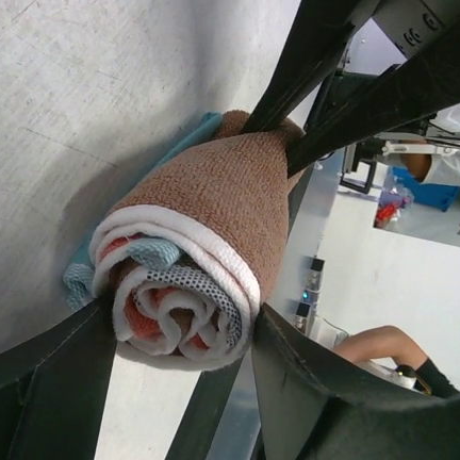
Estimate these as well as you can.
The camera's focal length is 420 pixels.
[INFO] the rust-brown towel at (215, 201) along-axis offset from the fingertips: 15 mm.
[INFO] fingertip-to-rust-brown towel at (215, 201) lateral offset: Right by 11 mm.
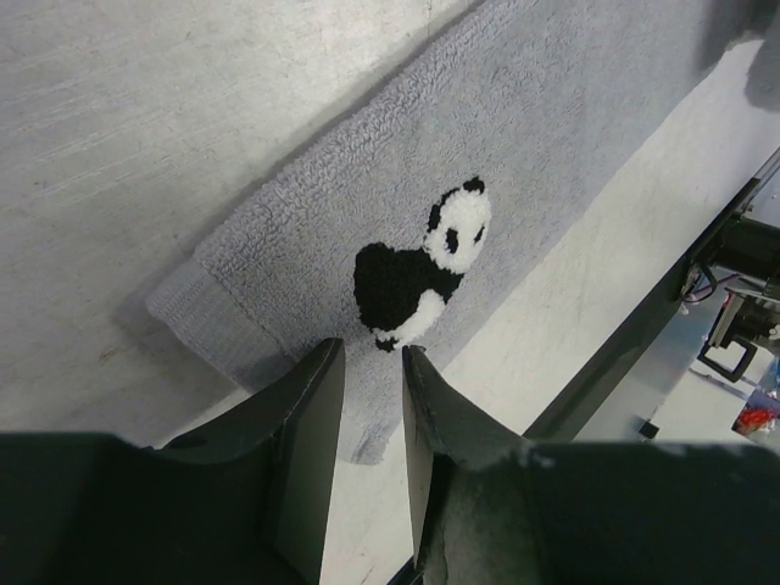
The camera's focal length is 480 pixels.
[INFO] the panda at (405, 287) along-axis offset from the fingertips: 26 mm.
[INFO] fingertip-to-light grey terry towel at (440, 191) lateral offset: Right by 22 mm.
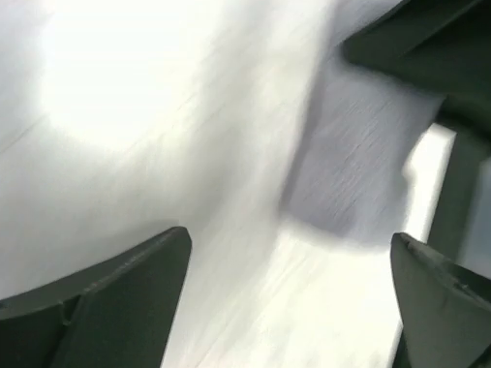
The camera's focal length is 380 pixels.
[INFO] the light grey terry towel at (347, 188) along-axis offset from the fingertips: 30 mm.
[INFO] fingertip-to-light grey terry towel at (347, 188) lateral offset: Right by 25 mm.
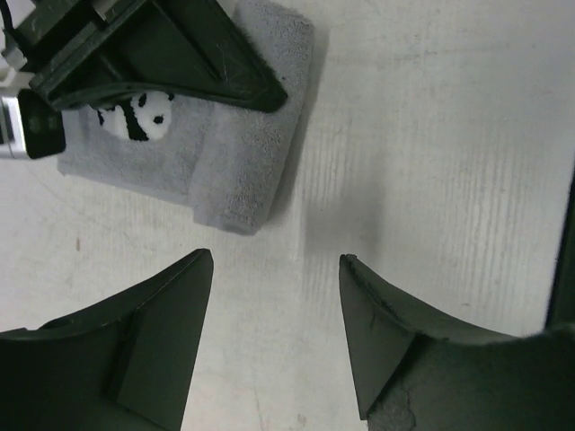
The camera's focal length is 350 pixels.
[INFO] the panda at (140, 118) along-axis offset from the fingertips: 142 mm.
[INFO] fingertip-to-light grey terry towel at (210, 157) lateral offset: Left by 43 mm.
